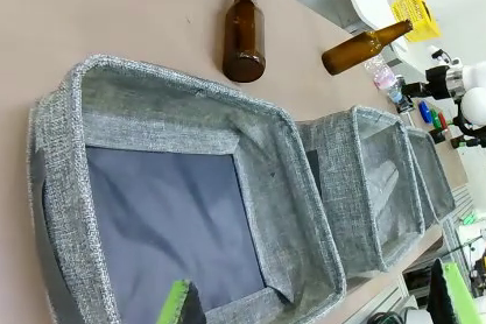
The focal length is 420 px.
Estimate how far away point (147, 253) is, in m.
0.333
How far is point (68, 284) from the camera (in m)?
0.238
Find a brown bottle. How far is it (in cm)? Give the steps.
Pixel: (367, 43)
Edges: (324, 66), (411, 23)
Size in pixels = sqrt((411 - 324)^2 + (66 - 23)^2) = 97 px
True size ≈ 19.5 cm
Depth = focal length * true size / size in pixels = 420 * 19.5 / 97 = 84.4 cm
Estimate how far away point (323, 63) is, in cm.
83.9
